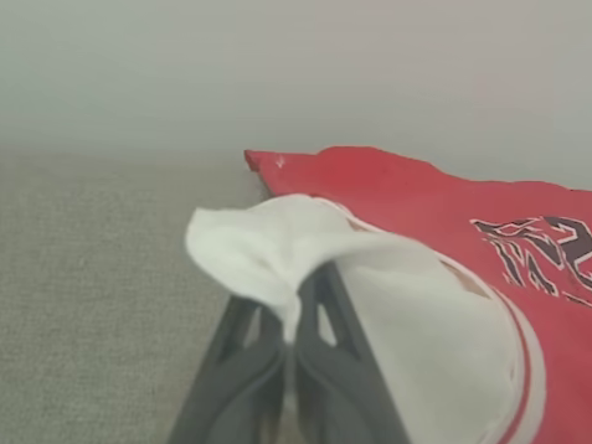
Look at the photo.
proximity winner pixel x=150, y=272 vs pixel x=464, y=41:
pixel x=150, y=272
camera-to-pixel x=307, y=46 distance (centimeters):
53
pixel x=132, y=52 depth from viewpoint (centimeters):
52
